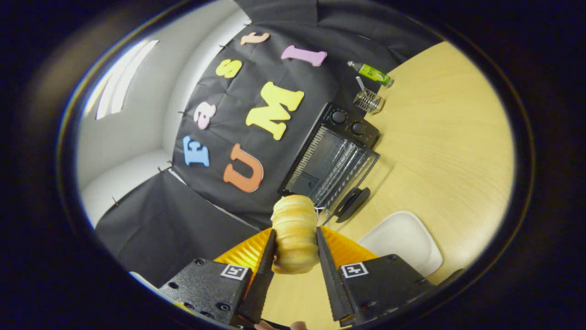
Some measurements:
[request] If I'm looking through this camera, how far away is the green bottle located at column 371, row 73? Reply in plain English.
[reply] 39.3 cm.
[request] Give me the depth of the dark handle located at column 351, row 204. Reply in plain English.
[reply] Estimated at 30.3 cm.
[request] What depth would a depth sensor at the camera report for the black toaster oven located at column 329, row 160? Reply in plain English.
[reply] 42.8 cm, roughly.
